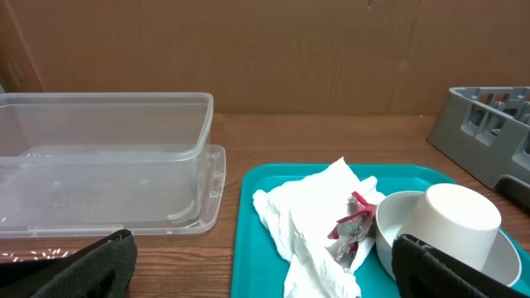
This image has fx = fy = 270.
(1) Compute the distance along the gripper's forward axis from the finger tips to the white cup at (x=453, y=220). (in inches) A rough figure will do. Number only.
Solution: 4
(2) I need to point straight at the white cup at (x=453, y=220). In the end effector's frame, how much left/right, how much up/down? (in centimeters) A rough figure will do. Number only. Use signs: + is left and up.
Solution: [-15, -7]
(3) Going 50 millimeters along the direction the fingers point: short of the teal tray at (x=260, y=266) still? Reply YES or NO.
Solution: YES
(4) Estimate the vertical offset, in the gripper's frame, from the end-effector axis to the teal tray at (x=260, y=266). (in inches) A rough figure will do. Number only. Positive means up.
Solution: -6
